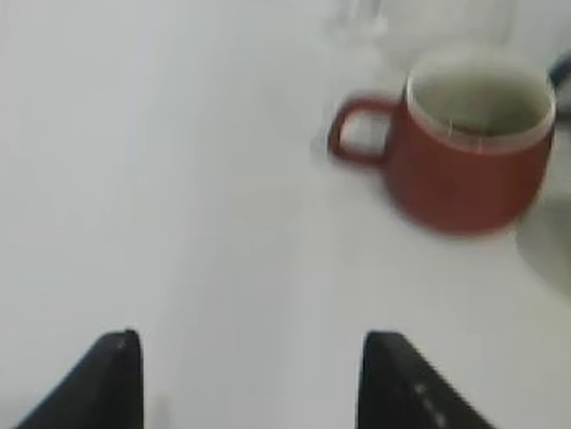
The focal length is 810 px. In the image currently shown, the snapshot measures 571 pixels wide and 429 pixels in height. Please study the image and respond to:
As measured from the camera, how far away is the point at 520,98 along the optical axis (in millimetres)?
462

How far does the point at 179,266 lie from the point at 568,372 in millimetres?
212

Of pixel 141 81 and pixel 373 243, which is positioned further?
pixel 141 81

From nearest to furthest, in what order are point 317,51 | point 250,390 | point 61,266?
1. point 250,390
2. point 61,266
3. point 317,51

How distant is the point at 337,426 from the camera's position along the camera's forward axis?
40.5 cm

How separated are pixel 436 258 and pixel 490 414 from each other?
9.4cm

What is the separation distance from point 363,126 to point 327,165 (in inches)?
1.66

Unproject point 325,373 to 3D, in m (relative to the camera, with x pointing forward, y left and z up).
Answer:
(0.423, -0.020, -0.081)

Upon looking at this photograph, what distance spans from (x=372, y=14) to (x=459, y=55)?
14.6 cm

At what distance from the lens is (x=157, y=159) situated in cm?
51.3

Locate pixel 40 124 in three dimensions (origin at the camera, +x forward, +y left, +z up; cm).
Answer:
(53.1, 16.4, 6.0)

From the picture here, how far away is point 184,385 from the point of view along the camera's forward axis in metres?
0.42

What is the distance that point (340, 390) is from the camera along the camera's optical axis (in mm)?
418

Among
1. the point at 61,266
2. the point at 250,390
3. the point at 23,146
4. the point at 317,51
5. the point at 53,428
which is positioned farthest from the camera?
the point at 317,51

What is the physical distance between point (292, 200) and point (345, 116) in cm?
6.1

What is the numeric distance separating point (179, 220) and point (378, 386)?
38.7cm

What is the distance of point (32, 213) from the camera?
1.584 ft

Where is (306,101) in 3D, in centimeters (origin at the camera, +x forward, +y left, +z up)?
(54.9, -1.4, 7.7)

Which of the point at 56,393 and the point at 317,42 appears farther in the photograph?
the point at 317,42

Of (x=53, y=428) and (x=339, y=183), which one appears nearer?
(x=53, y=428)

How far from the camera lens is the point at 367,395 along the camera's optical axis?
0.364 ft

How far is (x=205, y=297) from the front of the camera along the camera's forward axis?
44.9 cm

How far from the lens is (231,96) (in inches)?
21.69
